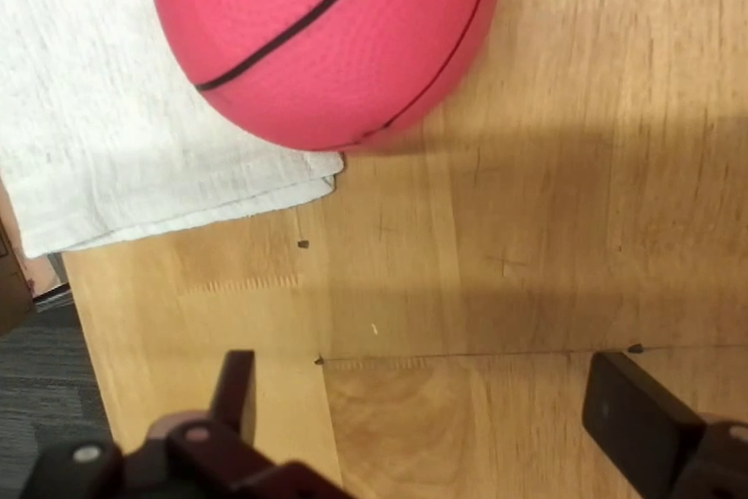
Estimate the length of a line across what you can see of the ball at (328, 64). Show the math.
Physical size ≈ 9.5 cm
Opposite edges: (180, 64), (470, 64)
Apparent size = 470 − 180 = 290 px
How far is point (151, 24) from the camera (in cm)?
29.6
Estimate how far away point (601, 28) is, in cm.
24.8
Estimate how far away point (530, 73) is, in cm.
26.1
